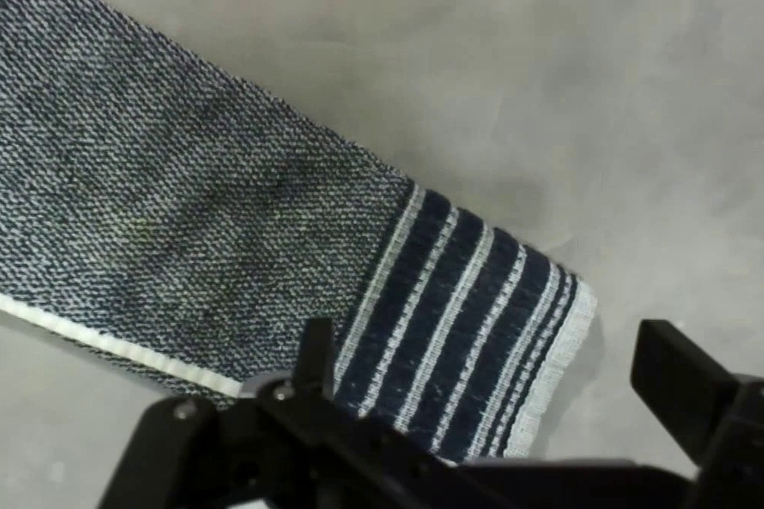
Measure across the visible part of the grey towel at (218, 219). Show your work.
True span ≈ 14.0 cm
Opposite edges: (151, 377), (272, 96)
Span in pixels = √((272 - 151)² + (377 - 96)²) = 306 px
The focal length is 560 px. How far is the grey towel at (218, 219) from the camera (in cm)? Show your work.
Depth = focal length × true span / span in pixels = 560 × 14.0 / 306 = 25.6 cm
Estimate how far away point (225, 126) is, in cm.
25.3
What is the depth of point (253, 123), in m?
0.254
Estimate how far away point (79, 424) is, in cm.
26.5
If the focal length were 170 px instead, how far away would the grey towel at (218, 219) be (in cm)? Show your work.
Depth = focal length × true span / span in pixels = 170 × 14.0 / 306 = 7.8 cm
